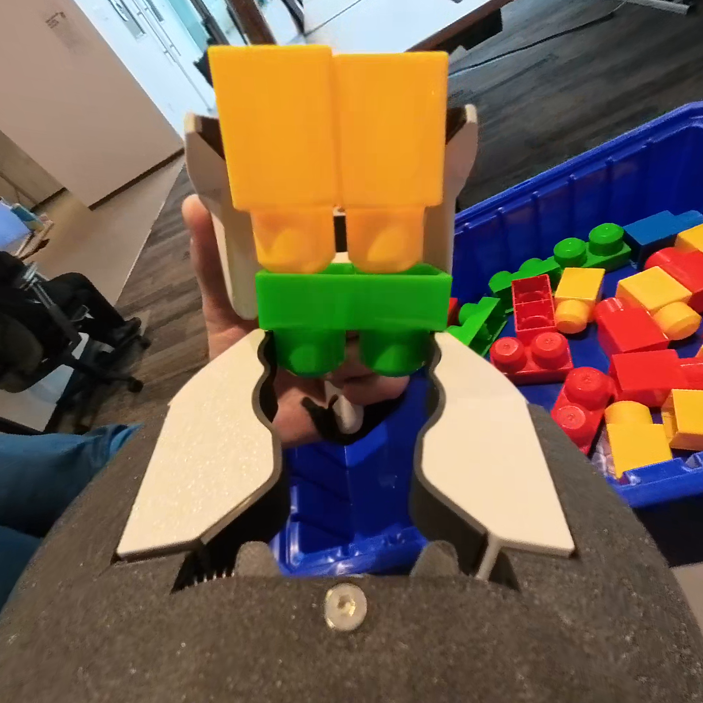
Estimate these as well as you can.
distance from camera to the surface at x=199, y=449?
Roughly 79 millimetres.
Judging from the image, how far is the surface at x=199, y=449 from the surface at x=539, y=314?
About 326 millimetres apart.
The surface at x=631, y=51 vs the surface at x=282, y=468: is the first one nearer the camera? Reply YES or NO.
NO
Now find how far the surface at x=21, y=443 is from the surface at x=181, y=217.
Just about 3821 millimetres.
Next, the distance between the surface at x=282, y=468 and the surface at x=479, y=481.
Just about 41 millimetres.
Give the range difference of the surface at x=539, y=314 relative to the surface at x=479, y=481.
Close to 254 millimetres.
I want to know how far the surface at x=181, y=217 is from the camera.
3614 millimetres.
